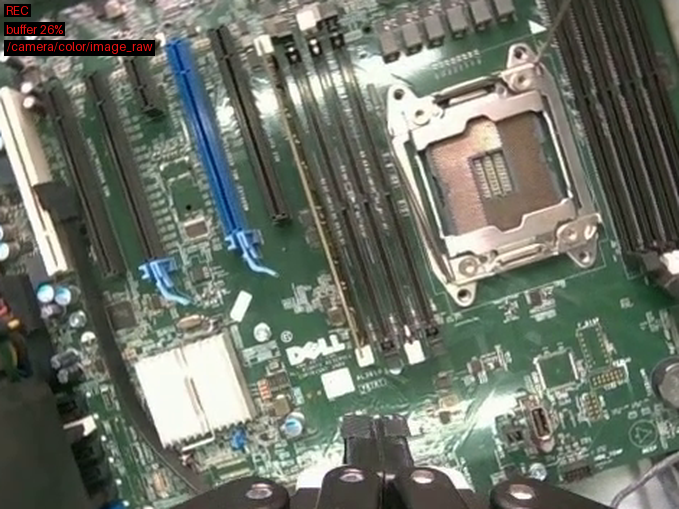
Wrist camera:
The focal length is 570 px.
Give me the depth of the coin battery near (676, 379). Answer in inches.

Maybe 9.7 inches.

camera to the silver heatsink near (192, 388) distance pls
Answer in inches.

Depth: 10.1 inches.

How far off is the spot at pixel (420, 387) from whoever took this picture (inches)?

Roughly 10.2 inches.

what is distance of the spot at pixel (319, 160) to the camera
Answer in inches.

I'd estimate 10.2 inches.

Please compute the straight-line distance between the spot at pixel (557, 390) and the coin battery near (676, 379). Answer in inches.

Close to 2.0 inches.

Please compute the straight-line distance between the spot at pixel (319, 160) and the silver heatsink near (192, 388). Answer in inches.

~4.7 inches

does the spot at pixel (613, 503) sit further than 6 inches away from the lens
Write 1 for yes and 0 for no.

1

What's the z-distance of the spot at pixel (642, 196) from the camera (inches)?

I'd say 9.7 inches.

